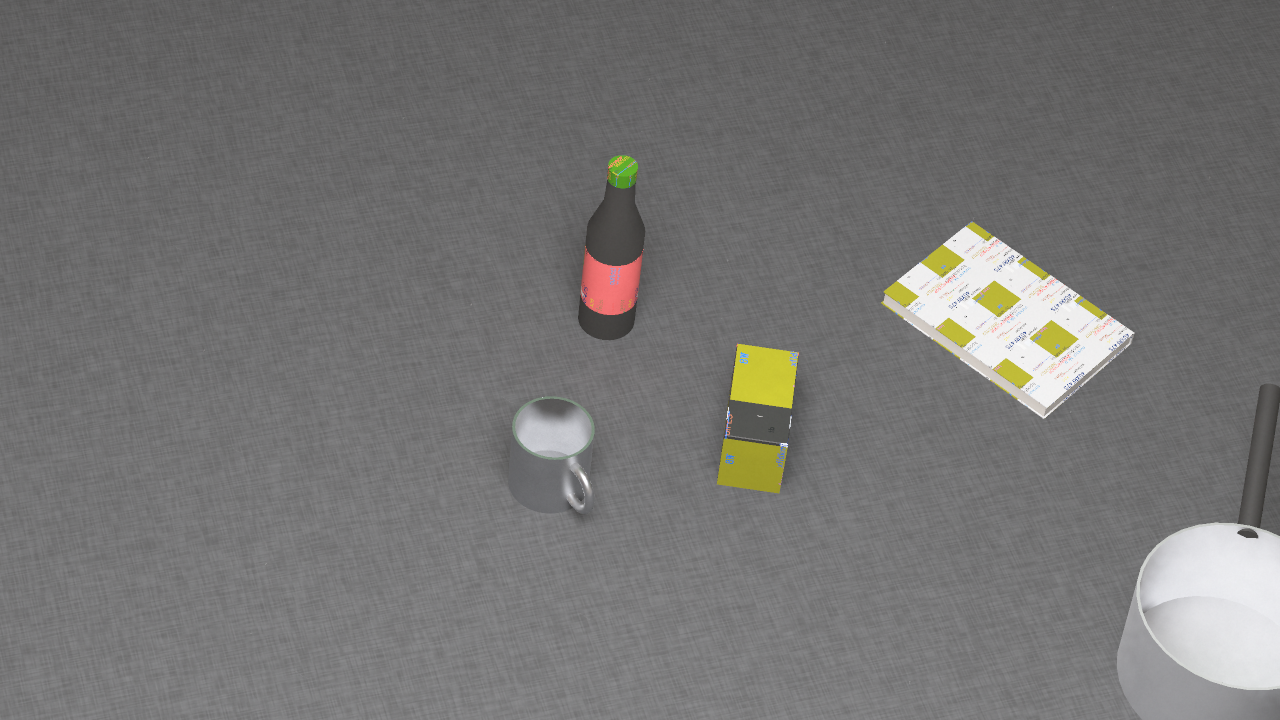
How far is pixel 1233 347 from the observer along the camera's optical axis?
3519 mm

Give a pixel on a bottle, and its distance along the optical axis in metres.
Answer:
(613, 257), 3.357 metres

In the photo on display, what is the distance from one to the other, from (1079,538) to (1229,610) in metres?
0.17

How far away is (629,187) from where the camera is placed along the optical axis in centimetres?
330.6

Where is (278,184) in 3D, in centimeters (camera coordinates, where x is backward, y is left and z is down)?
(-356.3, 39.2, -19.0)

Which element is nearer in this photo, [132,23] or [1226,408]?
[1226,408]

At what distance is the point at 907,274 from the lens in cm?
352.5

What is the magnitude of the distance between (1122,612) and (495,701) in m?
0.64

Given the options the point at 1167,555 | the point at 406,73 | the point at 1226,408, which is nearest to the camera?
the point at 1167,555

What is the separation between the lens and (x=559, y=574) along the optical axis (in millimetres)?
3244

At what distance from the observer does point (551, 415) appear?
3.30 m

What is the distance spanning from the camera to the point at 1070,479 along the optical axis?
11.085ft

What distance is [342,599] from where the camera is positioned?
3203 millimetres

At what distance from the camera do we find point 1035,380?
344.0cm

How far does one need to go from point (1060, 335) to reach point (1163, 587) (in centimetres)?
34.8

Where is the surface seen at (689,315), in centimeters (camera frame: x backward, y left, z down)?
(-348.6, -5.3, -4.7)

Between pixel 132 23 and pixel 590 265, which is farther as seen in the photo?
pixel 132 23

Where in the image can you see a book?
(1007, 319)

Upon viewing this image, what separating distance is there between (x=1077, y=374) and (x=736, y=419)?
39.9 cm
